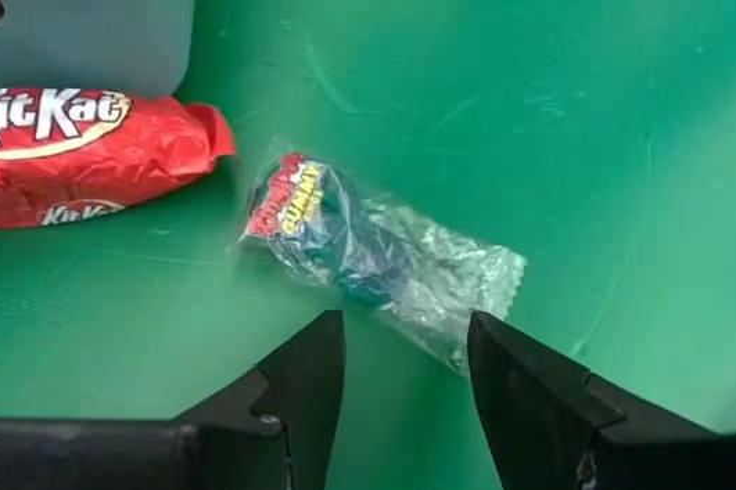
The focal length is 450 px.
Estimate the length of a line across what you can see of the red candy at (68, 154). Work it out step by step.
Physical span ≈ 3.0 cm
Endpoints: (68, 89), (68, 220)
Span in the image = 220 − 89 = 131 px
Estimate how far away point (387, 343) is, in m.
0.111
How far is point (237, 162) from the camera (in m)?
0.127
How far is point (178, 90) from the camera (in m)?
0.134
